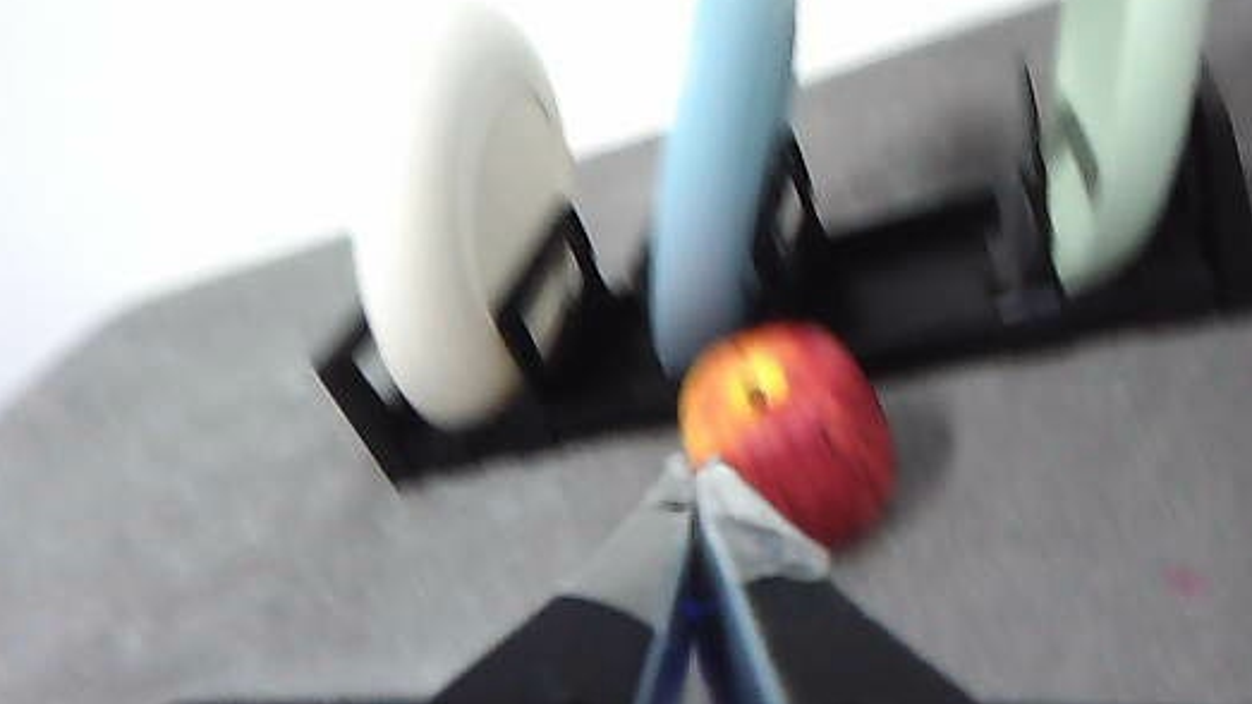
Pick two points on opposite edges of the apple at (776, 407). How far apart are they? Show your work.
Actual size ≈ 7.9 cm
Edge pixels: (698, 359), (894, 479)
Size in the image = sqrt((894 - 698)^2 + (479 - 359)^2) = 230 px
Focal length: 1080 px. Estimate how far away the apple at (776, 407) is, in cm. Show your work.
Distance = focal length * actual size / size in the image = 1080 * 7.9 / 230 = 37.1 cm
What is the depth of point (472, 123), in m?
0.456
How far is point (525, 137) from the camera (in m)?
0.527
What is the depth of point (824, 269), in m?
0.542
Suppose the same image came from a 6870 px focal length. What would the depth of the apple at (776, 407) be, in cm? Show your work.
Distance = focal length * actual size / size in the image = 6870 * 7.9 / 230 = 236.0 cm
